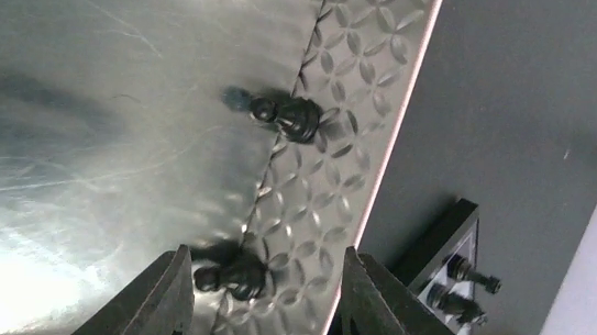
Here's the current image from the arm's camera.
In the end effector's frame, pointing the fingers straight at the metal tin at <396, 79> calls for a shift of 3.8 centimeters to the right and 2.8 centimeters up.
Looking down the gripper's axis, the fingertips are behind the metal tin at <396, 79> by 5.1 centimeters.
